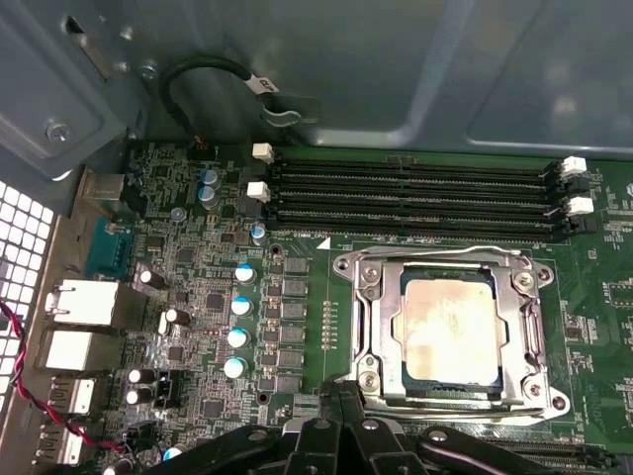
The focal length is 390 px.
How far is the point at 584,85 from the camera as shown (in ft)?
0.505

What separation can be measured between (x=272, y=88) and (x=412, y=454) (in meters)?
0.144

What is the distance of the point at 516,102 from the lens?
0.166 m

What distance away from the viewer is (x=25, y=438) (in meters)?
0.141

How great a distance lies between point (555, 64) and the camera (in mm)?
145

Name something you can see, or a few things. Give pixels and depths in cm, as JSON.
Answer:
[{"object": "green motherboard", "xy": [199, 268], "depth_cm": 18.5}]

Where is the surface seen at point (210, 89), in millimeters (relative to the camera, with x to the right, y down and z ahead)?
(-45, -65, 167)

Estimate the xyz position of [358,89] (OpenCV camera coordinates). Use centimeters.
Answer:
(1.9, -6.5, 16.8)

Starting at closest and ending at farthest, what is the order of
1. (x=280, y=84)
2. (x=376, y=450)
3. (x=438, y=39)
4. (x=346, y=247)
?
(x=376, y=450) → (x=438, y=39) → (x=280, y=84) → (x=346, y=247)

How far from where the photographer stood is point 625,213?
0.192 metres

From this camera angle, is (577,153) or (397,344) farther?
(577,153)

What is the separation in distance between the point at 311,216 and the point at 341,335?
0.058 metres

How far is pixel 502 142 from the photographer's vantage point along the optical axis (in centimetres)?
19.5

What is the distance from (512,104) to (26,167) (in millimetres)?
192

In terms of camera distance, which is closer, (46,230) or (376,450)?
(376,450)

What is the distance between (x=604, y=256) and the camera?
7.30 inches

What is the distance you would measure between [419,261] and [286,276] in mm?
62

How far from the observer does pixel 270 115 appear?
0.602 ft
